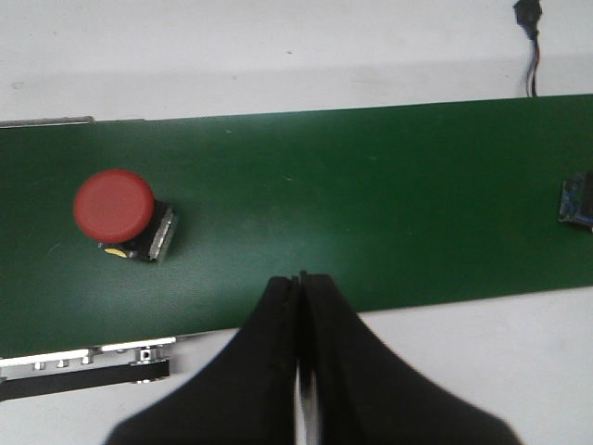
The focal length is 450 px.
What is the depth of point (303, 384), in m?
0.108
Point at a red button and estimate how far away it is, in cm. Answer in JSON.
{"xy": [114, 203], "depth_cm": 24.7}
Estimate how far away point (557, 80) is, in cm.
43.6
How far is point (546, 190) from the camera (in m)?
0.333
